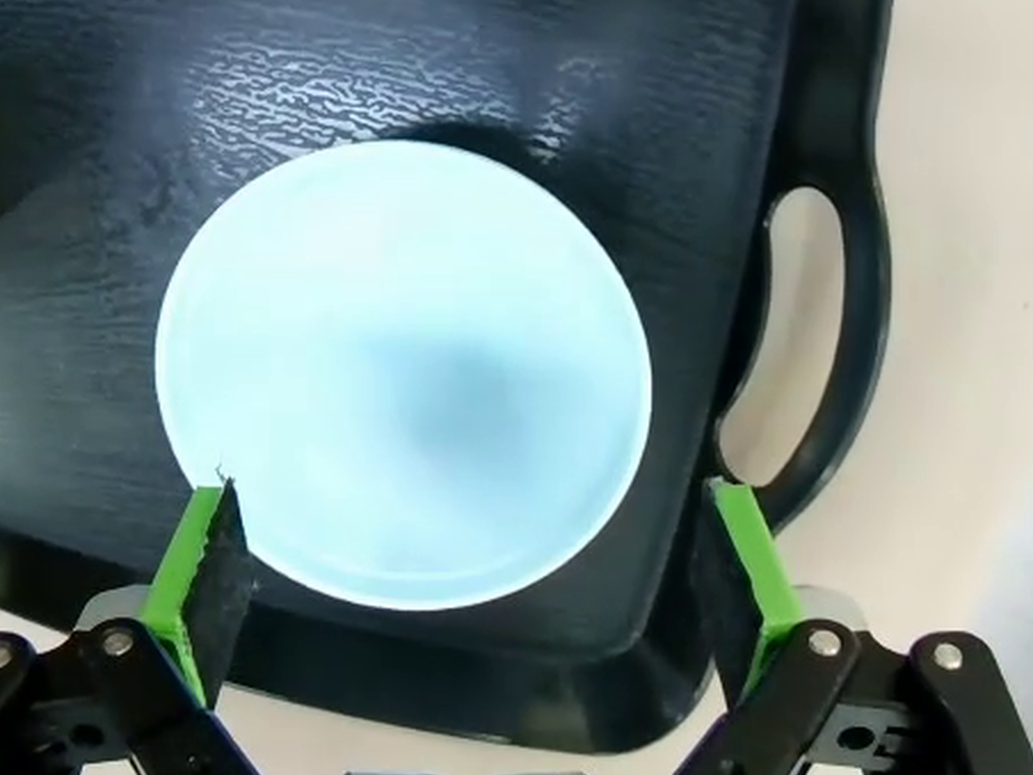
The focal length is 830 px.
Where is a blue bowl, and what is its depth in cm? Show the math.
Pixel: (410, 369)
Endpoints: (229, 198), (581, 550)
Span in the image = √((581 − 229)² + (550 − 198)²) = 498 px
Actual span ≈ 11.3 cm
Depth = focal length × actual span ÷ span in the image = 830 × 11.3 ÷ 498 = 18.8 cm
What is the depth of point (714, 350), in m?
0.232
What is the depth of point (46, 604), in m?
0.254
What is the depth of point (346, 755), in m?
0.287
